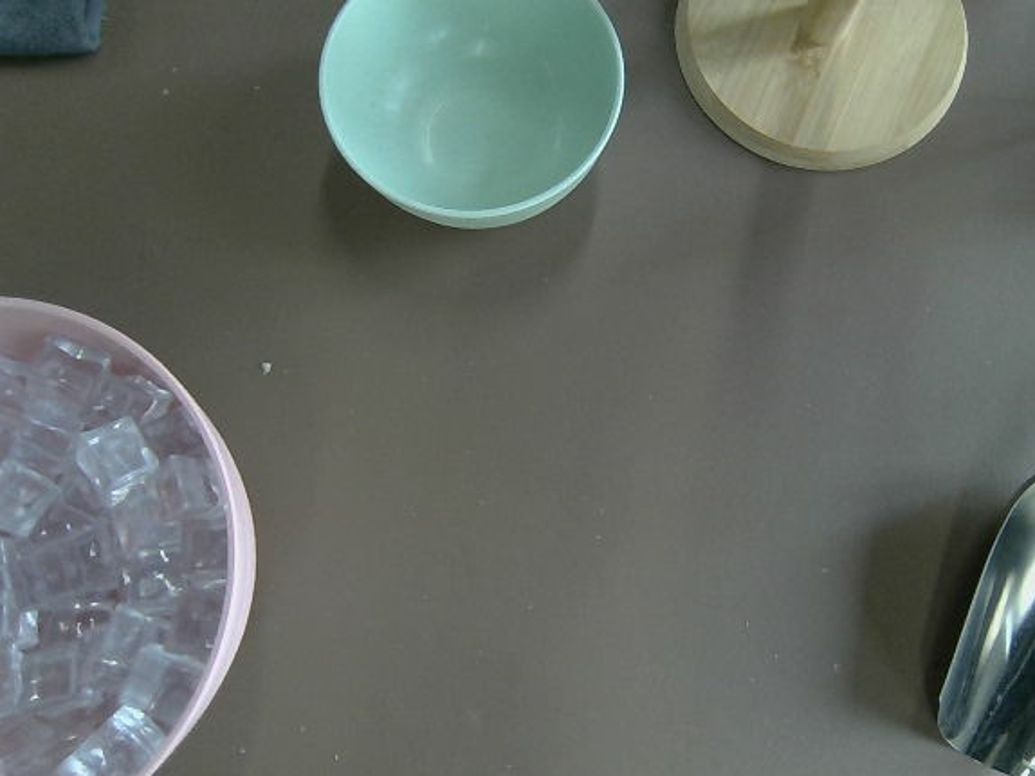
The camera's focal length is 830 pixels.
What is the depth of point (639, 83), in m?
0.430
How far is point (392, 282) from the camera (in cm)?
40.8
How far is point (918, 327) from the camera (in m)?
0.408
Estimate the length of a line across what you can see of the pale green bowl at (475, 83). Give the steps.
Real size ≈ 13.1 cm
Edge pixels: (321, 99), (621, 99)
Size in pixels = 621 - 321 = 300 px
